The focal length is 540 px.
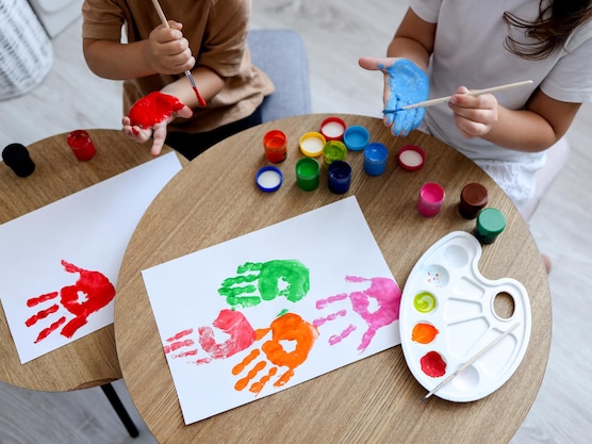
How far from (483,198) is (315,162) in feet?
1.01

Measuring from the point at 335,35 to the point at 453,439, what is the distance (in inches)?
66.6

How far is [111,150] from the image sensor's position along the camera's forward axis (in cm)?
115

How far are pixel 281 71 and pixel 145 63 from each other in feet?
1.42

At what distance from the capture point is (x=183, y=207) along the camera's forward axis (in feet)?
3.21

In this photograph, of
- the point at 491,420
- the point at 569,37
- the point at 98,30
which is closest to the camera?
the point at 491,420

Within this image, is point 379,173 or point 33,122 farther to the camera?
point 33,122

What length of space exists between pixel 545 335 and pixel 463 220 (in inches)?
9.1

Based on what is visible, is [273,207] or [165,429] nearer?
[165,429]

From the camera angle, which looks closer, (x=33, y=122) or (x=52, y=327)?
(x=52, y=327)

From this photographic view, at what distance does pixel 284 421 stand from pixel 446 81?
810 millimetres

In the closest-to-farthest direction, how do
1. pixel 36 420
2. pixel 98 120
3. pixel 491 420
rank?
pixel 491 420 < pixel 36 420 < pixel 98 120

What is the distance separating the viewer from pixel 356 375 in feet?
2.71

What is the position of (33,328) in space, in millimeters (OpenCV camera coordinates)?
(-471, 191, 971)

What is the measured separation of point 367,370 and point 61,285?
1.94 ft

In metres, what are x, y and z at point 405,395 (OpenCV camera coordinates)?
(0.17, 0.26, 0.81)

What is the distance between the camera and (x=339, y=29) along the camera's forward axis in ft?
6.94

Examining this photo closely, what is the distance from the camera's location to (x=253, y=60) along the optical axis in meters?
1.46

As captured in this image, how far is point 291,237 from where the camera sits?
941mm

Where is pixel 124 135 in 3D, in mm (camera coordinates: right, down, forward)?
(-372, -187, 1167)

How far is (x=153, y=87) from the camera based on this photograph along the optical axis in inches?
51.3

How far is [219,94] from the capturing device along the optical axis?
4.24ft

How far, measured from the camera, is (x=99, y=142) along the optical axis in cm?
116
